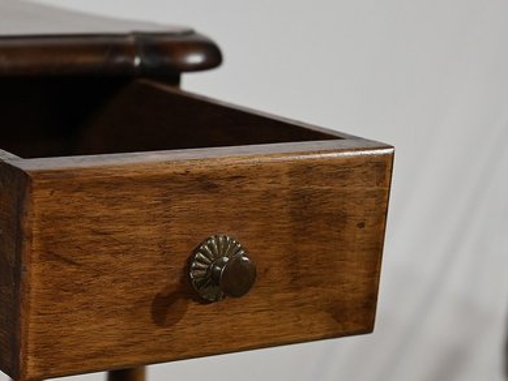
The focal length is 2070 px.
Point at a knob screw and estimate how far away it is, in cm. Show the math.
Position in the image: (221, 269)
Endpoints: (195, 251), (250, 289)
Apparent size = √((250 − 195)² + (289 − 251)²) = 67 px
Physical size ≈ 2.8 cm
Distance from the camera = focal length × physical size / apparent size = 2070 × 2.8 / 67 = 86.5 cm
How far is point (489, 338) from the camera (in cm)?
190.8
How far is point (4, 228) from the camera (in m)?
0.832
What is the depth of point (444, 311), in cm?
188.2
